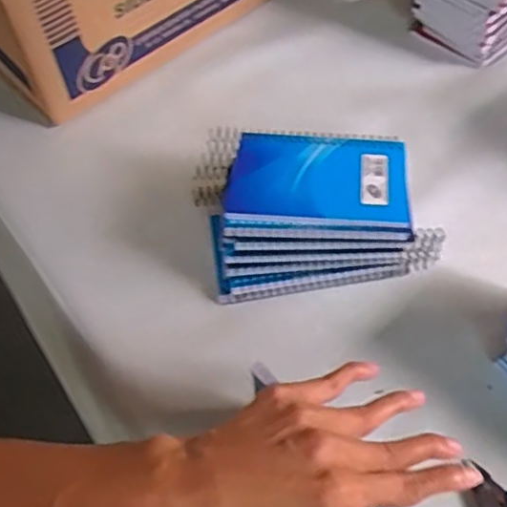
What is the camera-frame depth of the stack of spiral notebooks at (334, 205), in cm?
50.0
